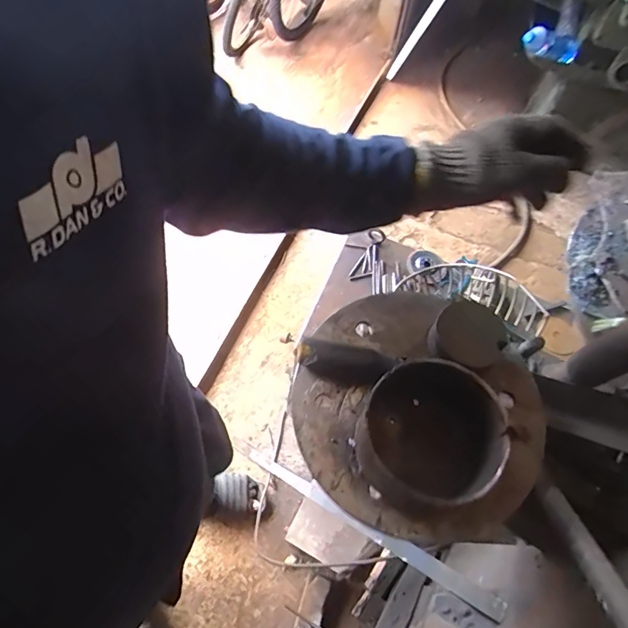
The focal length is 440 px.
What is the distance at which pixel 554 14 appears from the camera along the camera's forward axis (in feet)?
5.08

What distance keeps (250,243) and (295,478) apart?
84.5cm

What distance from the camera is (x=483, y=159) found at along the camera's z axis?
389mm

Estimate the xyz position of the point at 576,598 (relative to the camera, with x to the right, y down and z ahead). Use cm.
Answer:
(28.4, 30.8, 47.5)

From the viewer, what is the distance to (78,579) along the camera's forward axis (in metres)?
0.34

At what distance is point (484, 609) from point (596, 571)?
0.34 meters

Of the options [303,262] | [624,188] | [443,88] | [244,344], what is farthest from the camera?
[443,88]

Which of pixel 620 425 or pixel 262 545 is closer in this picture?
pixel 620 425

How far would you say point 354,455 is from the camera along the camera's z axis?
0.40 metres

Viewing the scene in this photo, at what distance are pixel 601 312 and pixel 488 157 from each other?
0.29m

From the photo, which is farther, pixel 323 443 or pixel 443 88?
pixel 443 88

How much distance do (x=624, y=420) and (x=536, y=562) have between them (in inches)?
9.25

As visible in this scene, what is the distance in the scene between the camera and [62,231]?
172 mm

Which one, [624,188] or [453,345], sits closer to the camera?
[453,345]

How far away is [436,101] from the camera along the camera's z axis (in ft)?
6.06

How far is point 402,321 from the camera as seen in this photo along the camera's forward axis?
0.47m

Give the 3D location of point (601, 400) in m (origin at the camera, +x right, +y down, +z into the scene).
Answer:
(0.303, 0.092, 0.462)

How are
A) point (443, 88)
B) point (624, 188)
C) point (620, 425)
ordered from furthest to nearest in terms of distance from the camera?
point (443, 88)
point (624, 188)
point (620, 425)

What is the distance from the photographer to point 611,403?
0.46m

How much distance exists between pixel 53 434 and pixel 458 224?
5.064 ft

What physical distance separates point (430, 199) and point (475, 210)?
4.632ft

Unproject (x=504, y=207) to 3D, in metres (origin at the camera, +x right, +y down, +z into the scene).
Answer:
(0.688, -0.383, 1.582)

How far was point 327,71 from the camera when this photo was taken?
2018mm
